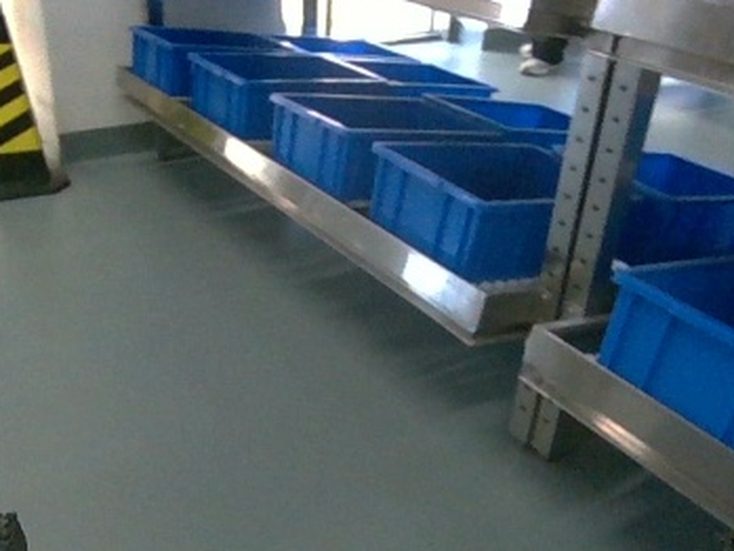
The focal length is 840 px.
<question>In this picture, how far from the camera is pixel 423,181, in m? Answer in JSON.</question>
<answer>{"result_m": 1.67}</answer>
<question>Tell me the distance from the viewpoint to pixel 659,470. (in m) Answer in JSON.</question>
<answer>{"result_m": 1.25}</answer>
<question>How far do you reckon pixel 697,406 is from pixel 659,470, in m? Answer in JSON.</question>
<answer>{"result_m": 0.11}</answer>
